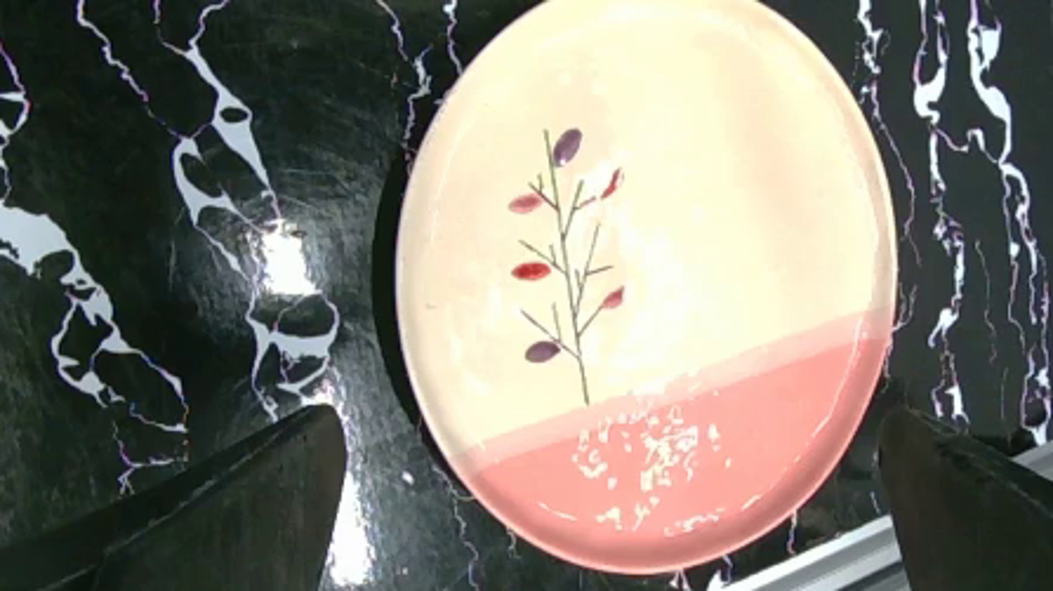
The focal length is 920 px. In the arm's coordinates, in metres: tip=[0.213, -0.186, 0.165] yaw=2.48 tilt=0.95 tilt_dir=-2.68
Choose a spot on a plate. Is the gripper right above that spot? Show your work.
Plate: at (644, 241)
Spot straight below the gripper: (355, 351)
Gap right in the picture ≈ 0.099 m
Gap up in the picture ≈ 0.036 m
Picture right, in the arm's axes = (cos(yaw), sin(yaw)) = (cos(2.48), sin(2.48)) = (-0.789, 0.614)
Picture up, in the arm's axes = (-sin(yaw), cos(yaw)) = (-0.614, -0.789)
Move = gap right × picture right + gap up × picture up = 0.099 × (-0.789, 0.614) + 0.036 × (-0.614, -0.789) = (-0.100, 0.032) m
Goal = tip + move = (0.213, -0.186) + (-0.100, 0.032) = (0.113, -0.154) m
Distance to move = √((-0.100)² + 0.032²) = 0.105 m
Lined up (within 0.02 m)? 0.105 ≥ 0.02, so no
